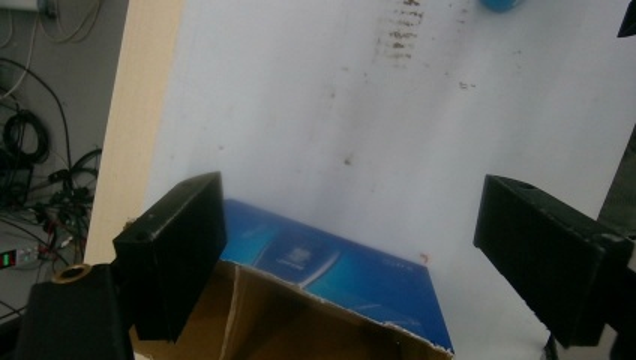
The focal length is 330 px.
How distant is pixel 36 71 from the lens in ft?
4.049

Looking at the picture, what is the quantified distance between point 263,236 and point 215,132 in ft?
0.542

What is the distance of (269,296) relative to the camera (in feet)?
1.161

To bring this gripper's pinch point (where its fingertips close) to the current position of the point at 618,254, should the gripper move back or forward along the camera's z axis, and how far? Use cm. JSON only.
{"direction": "back", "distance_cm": 5.3}

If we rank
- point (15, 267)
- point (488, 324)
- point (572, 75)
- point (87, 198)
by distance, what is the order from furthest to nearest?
point (15, 267)
point (87, 198)
point (488, 324)
point (572, 75)

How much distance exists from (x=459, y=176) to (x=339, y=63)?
17.8 centimetres

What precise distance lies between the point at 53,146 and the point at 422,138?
1449 mm

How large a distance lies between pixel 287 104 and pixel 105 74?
112.7 cm

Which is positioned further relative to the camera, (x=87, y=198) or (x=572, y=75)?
(x=87, y=198)

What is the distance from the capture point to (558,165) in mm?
324

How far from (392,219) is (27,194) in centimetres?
153.8

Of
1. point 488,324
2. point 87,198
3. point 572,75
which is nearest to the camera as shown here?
point 572,75

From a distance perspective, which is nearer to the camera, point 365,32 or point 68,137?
point 365,32

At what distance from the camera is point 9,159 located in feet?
4.058

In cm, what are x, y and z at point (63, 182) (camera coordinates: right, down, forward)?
(-98.2, 0.7, 124.5)

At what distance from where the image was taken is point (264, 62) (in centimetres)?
37.8

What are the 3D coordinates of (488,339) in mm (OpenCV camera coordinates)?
(184, 173, 350)

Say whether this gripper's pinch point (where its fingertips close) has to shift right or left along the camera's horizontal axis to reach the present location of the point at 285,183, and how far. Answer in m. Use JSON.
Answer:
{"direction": "left", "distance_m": 0.048}

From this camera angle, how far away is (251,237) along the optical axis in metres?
0.284

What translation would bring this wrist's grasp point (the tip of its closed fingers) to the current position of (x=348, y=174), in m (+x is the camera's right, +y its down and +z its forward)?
(0.025, -0.014, 0.254)

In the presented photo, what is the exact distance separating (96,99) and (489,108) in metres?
1.332

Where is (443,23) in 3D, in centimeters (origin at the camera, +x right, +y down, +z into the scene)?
(12.9, -16.3, 33.6)

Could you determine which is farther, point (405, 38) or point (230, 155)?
point (230, 155)

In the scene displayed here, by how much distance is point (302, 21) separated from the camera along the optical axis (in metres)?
0.365

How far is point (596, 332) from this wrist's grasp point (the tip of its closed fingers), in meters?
0.071

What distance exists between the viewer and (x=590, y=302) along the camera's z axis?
0.213ft

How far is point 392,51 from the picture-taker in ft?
1.142
